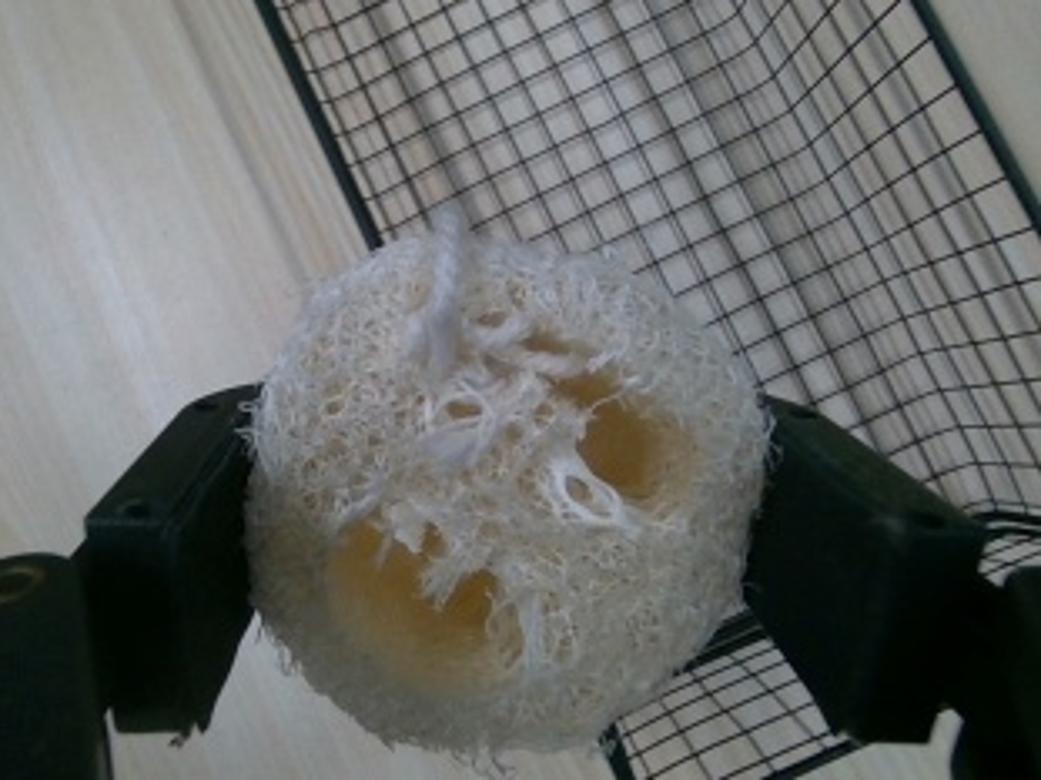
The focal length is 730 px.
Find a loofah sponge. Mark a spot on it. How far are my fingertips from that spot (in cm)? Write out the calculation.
Where the fingertips would meet: pixel (478, 420), depth ≈ 11.2 cm
Loofah sponge: pixel (507, 436), depth ≈ 6.9 cm
Forward = object depth − fingertip depth = 6.9 − 11.2 = -4.3 cm
Right of the fingertips ≈ -0.1 cm
Down from the fingertips ≈ -0.1 cm
Distance = √(forward² + right² + down²) = √((-4.3)² + (-0.1)² + (-0.1)²) = 4.3 cm
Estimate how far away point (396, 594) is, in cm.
7.3
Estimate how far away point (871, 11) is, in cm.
24.7
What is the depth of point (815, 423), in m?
0.082
